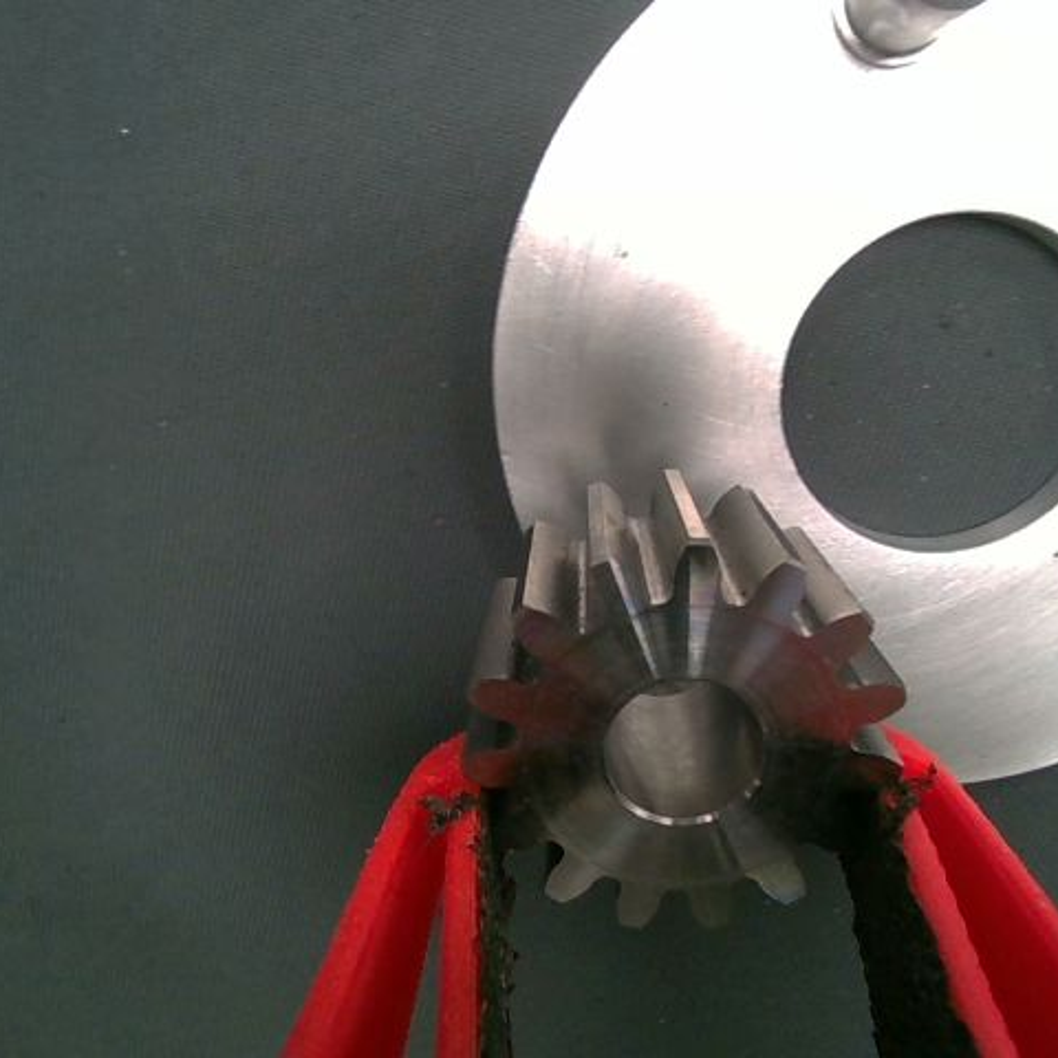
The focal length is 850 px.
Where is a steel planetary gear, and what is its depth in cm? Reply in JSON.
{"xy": [677, 651], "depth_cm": 7.6}
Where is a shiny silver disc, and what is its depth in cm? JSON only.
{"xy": [730, 155], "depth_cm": 11.7}
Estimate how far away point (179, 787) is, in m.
0.16
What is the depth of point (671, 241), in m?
0.12
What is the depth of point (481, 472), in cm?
14.1
